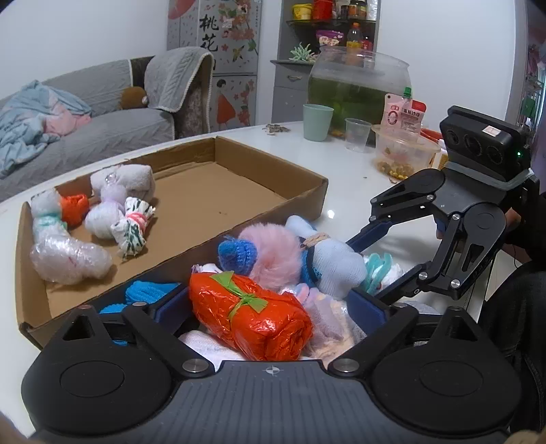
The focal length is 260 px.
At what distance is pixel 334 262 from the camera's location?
172 millimetres

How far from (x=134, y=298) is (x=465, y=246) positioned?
0.221m

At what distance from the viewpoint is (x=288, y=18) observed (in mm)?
1201

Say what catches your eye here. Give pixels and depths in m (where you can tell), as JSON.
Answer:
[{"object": "fish bowl", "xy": [358, 85], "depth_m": 0.516}, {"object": "sofa", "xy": [108, 131], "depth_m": 0.896}, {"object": "snack bowl", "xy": [403, 154], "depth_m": 0.408}, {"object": "cardboard box", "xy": [239, 191], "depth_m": 0.327}, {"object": "green tie", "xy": [243, 298]}]

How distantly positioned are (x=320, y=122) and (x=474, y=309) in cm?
49.3

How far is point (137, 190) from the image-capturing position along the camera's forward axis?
257 millimetres

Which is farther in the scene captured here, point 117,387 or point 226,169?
point 226,169

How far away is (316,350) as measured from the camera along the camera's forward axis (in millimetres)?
124

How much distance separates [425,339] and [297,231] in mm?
141

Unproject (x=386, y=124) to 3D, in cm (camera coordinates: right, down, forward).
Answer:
(25.7, -24.4, 50.8)

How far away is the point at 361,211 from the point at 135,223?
26.7 cm

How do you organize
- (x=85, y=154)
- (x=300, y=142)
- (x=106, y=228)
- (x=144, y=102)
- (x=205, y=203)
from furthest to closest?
(x=144, y=102)
(x=85, y=154)
(x=300, y=142)
(x=205, y=203)
(x=106, y=228)

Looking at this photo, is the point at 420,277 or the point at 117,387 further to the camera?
the point at 420,277

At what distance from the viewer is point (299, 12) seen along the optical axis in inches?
45.28

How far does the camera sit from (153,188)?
27.4 centimetres

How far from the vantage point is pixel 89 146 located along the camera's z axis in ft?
2.738

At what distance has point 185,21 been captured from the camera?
1091 mm

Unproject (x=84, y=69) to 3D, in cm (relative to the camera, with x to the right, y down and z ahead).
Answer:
(-112.6, -95.7, 95.6)
